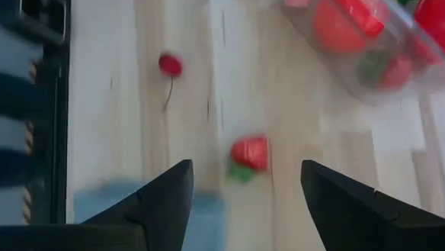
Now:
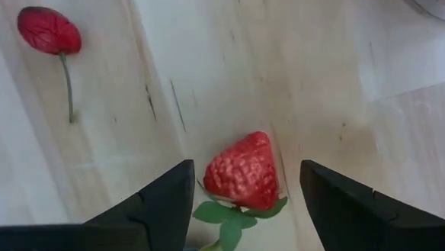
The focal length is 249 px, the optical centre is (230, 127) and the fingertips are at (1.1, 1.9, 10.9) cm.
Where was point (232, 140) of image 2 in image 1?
[246, 137]
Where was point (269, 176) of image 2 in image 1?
[264, 156]
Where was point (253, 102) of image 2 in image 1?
[260, 120]
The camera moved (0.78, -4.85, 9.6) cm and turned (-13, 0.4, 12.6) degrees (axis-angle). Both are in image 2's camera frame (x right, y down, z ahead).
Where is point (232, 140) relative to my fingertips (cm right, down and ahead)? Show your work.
In image 1: (246, 137)
Lens distortion: small
Corrected for the turn = (246, 137) rotated by (13, -0.4, -12.6) degrees = (240, 77)
Shift in y = 77 - 140 = -63 px
Pixels from centre = 77 - 127 = -50 px
Depth = (focal length * move down - pixels from centre * move ahead) / shift = (249 * (-4.85) - (-50) * 9.6) / (-63) = (-1207.65 - (-480)) / (-63) = -727.65 / (-63) = 11.5 cm
Right of the camera = (x - centre x) * depth / focal length = (232 - 230) * 11.5 / 249 = 0.1 cm
Down from the camera = (y - centre y) * depth / focal length = (140 - 127) * 11.5 / 249 = 0.6 cm
Offset = (right, down, depth) - fingertips = (0.1, 0.6, 11.5) - (1.1, 1.9, 10.9) = (-1.0, -1.3, 0.6) cm
Between the fingers? maybe
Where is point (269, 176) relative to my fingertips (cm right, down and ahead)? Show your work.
In image 1: (264, 156)
Lens distortion: small
Corrected for the turn = (264, 156) rotated by (13, -0.4, -12.6) degrees = (262, 92)
Shift in y = 92 - 176 = -84 px
Pixels from centre = 92 - 127 = -35 px
Depth = (focal length * move down - pixels from centre * move ahead) / shift = (249 * (-4.85) - (-35) * 9.6) / (-84) = (-1207.65 - (-336)) / (-84) = -871.65 / (-84) = 10.4 cm
Right of the camera = (x - centre x) * depth / focal length = (269 - 230) * 10.4 / 249 = 1.6 cm
Down from the camera = (y - centre y) * depth / focal length = (176 - 127) * 10.4 / 249 = 2.0 cm
Offset = (right, down, depth) - fingertips = (1.6, 2.0, 10.4) - (1.1, 1.9, 10.9) = (0.5, 0.1, -0.5) cm
Between the fingers? yes
